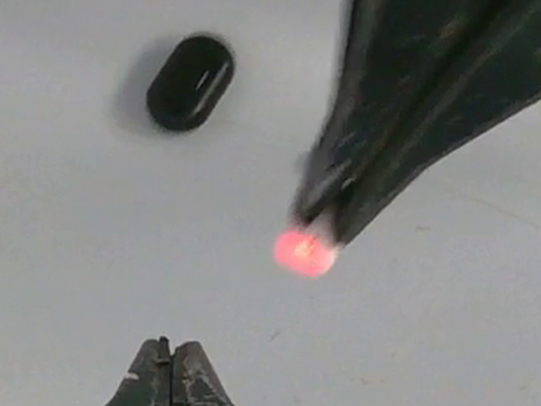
In terms of distance to the camera, which is greater: the point at x=337, y=195 or the point at x=133, y=307?
the point at x=133, y=307
what is distance of the point at x=21, y=224 to the camera
No need to be exact.
43 centimeters
Depth reading at the point at x=7, y=373? No need to be exact.
40 centimeters
The point at x=65, y=380 is how far from the camera? No need to be exact.
41 centimeters
Camera distance of the point at x=527, y=312? No need to be exact.
46 centimeters
Depth estimate for the point at x=249, y=146, please. No need to be exact.
46 centimeters
